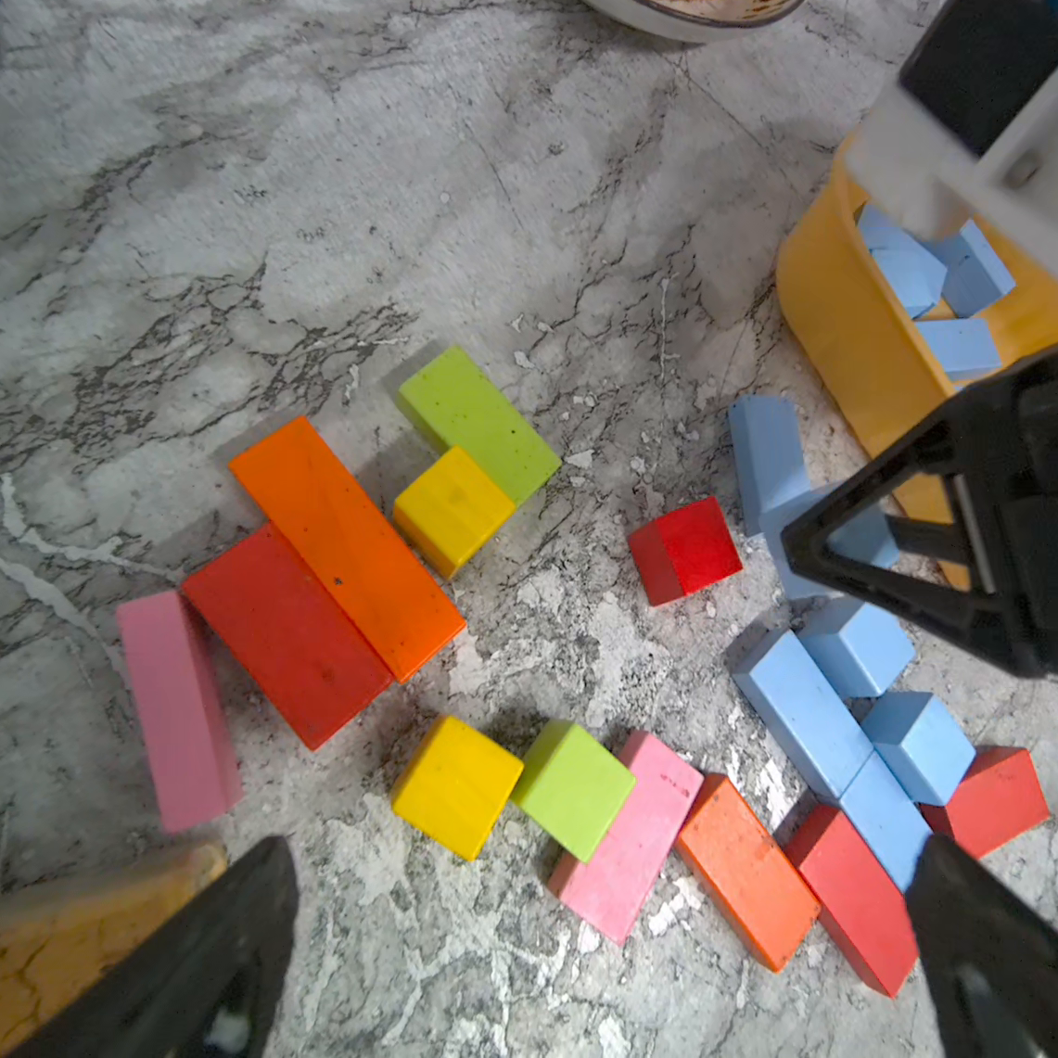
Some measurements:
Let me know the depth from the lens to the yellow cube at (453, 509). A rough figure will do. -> 20 cm
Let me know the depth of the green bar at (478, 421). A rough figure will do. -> 23 cm
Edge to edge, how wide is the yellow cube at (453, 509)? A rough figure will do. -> 3 cm
